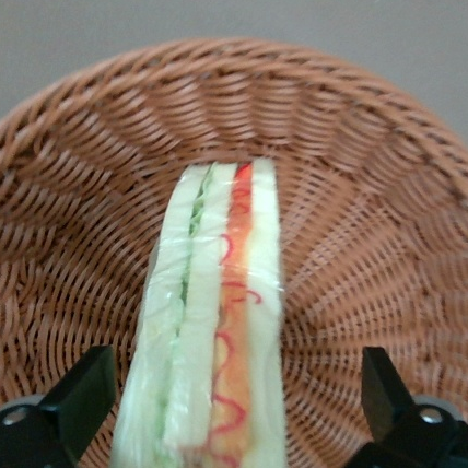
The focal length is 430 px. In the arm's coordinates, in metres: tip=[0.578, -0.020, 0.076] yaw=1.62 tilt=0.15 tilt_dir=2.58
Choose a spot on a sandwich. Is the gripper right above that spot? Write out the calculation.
Sandwich: at (213, 334)
Spot straight below the gripper: (241, 353)
Gap right in the picture ~ -0.009 m
Gap up in the picture ~ 0.014 m
Picture right, in the arm's axes = (cos(yaw), sin(yaw)) = (cos(1.62), sin(1.62)) = (-0.049, 0.999)
Picture up, in the arm's axes = (-sin(yaw), cos(yaw)) = (-0.999, -0.049)
Move = gap right * picture right + gap up * picture up = -0.009 * (-0.049, 0.999) + 0.014 * (-0.999, -0.049) = (-0.014, -0.010) m
New position = tip + move = (0.578, -0.020) + (-0.014, -0.010) = (0.564, -0.030) m
Length of the move = sqrt((-0.014)**2 + (-0.010)**2) = 0.017 m
Lined up (within 0.02 m)? 0.017 < 0.02, so yes
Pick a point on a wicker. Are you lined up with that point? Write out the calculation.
Wicker: at (402, 222)
Spot straight below the gripper: (241, 353)
Gap right in the picture ~ 0.090 m
Gap up in the picture ~ 0.046 m
Picture right, in the arm's axes = (cos(yaw), sin(yaw)) = (cos(1.62), sin(1.62)) = (-0.049, 0.999)
Picture up, in the arm's axes = (-sin(yaw), cos(yaw)) = (-0.999, -0.049)
Move = gap right * picture right + gap up * picture up = 0.090 * (-0.049, 0.999) + 0.046 * (-0.999, -0.049) = (-0.050, 0.088) m
New position = tip + move = (0.578, -0.020) + (-0.050, 0.088) = (0.528, 0.068) m
Length of the move = sqrt((-0.050)**2 + 0.088**2) = 0.101 m
Lined up (within 0.02 m)? 0.101 >= 0.02, so no
